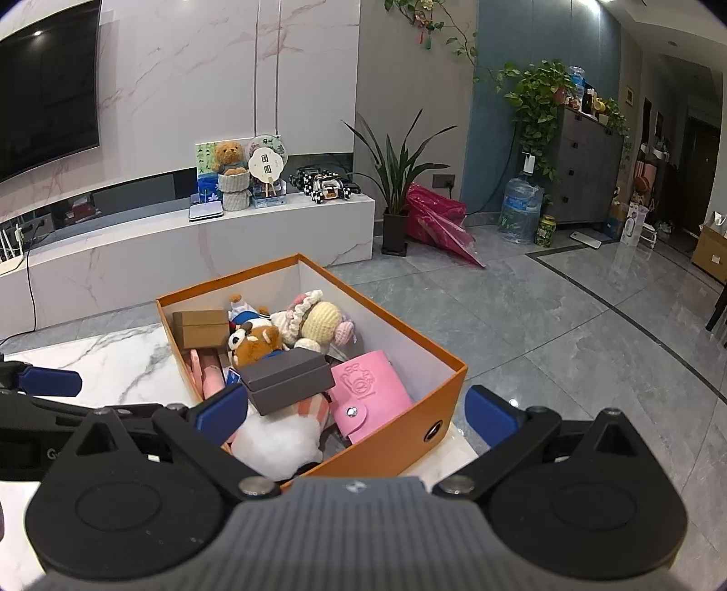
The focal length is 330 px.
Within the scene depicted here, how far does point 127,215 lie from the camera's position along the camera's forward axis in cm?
127.9

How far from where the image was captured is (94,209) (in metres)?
1.178

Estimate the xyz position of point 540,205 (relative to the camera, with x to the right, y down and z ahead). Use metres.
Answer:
(1.091, -0.601, 1.792)

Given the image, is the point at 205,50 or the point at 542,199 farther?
the point at 542,199

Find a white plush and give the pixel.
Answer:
(277,441)

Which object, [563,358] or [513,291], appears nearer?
[563,358]

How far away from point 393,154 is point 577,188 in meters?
1.357

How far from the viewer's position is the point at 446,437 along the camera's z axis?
0.414 meters

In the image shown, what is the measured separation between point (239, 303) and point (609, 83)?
3.329 metres

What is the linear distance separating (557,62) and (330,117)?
1496 mm

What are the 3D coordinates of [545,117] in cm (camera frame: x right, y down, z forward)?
(108.5, -109.3, 154.8)

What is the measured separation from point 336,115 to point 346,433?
4.873 feet

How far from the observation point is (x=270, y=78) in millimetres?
1214

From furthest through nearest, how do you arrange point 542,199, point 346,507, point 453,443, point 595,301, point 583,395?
point 542,199
point 595,301
point 583,395
point 453,443
point 346,507

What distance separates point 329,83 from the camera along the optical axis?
133.2 centimetres

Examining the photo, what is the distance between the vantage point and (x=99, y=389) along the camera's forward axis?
13.88 inches

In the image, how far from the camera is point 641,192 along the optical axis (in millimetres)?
2709

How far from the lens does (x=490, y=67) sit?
5.017ft
